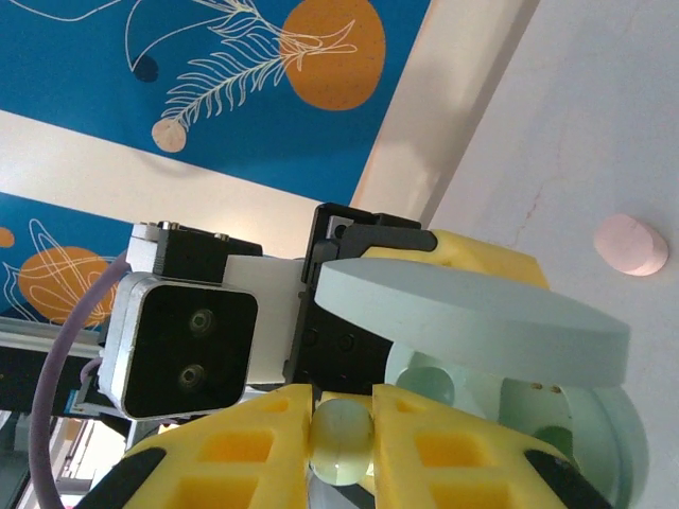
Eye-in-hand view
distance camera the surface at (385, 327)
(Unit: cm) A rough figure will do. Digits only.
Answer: 7
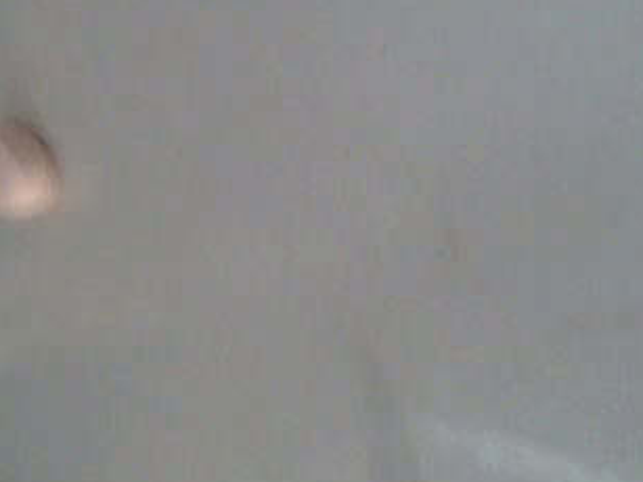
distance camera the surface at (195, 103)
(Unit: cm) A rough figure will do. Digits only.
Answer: 33
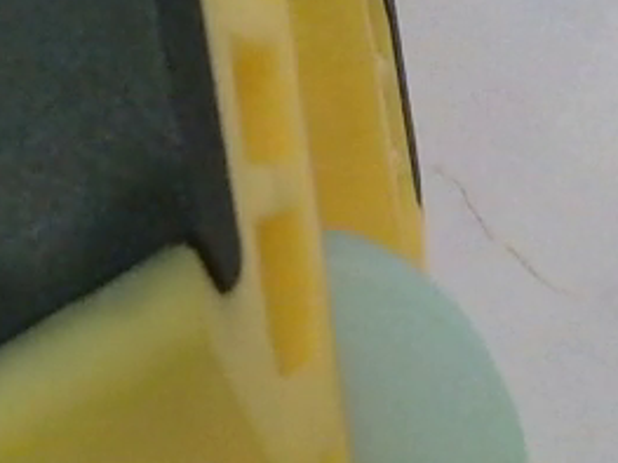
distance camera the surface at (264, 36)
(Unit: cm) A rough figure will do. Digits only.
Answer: 6
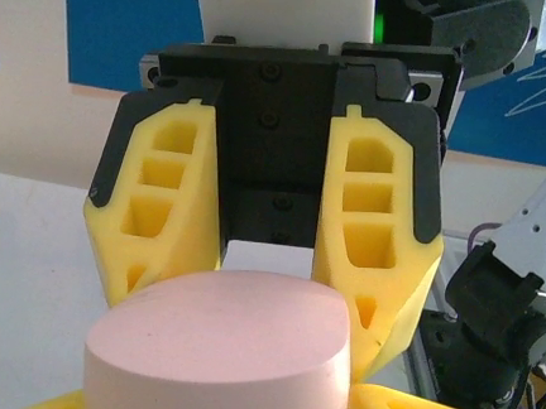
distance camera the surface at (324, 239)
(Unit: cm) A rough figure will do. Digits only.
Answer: 11
